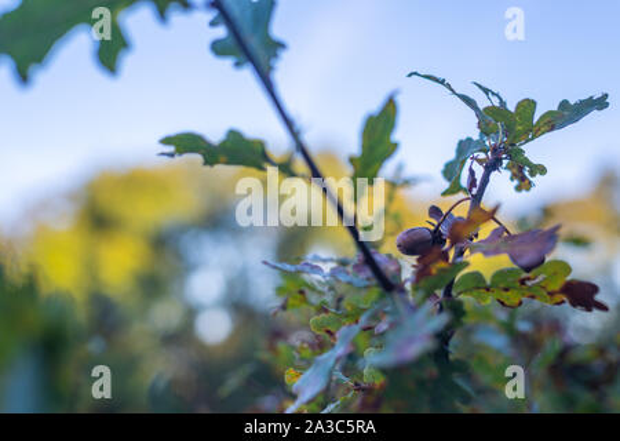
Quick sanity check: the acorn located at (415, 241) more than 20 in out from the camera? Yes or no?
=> no
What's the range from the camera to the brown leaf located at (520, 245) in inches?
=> 15.4 in
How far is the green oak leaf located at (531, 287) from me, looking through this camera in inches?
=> 16.4 in
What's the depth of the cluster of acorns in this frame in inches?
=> 17.2 in
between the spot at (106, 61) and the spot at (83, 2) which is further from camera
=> the spot at (106, 61)
